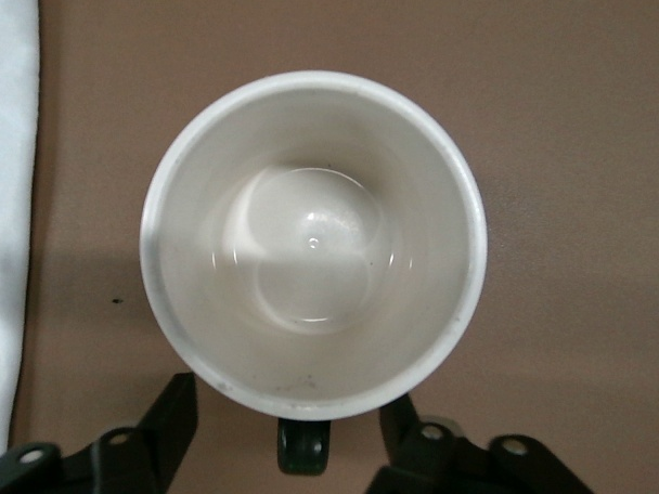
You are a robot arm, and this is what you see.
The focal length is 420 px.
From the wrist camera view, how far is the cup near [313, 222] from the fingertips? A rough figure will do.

Distance is 8 cm.

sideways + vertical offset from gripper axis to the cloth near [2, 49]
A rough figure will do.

The gripper should go 14 cm to the left and 15 cm up.

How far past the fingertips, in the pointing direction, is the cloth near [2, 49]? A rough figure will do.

Something like 6 cm.

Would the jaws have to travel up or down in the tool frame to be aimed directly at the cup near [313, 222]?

In the gripper's own frame, the vertical direction toward the cup near [313, 222] is up.

